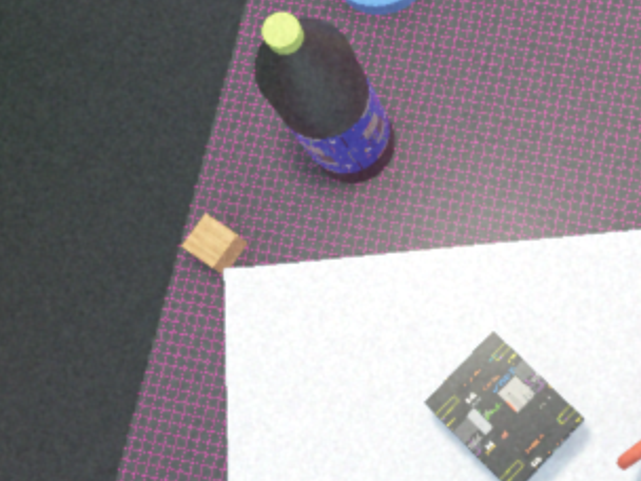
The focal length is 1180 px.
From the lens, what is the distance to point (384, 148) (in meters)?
1.204

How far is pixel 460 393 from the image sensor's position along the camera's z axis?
81.2 cm

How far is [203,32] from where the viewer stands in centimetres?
231.8

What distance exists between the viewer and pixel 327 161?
117.2 centimetres

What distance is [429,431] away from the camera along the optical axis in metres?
0.838

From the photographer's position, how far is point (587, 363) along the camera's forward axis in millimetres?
823

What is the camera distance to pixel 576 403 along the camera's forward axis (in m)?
0.819

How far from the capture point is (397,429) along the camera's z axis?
33.21 inches

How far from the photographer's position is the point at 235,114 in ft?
4.235
